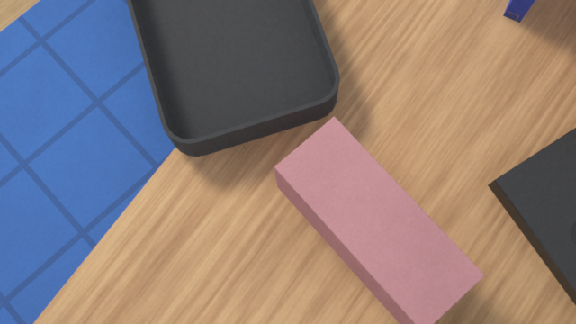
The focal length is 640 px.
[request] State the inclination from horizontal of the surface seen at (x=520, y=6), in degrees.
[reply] 90
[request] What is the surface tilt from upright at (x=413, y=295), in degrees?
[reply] 90
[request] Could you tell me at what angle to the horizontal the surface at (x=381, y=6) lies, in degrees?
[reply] 0
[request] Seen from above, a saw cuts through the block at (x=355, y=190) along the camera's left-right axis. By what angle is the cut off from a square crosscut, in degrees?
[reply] 37
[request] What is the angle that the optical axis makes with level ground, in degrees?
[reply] 75
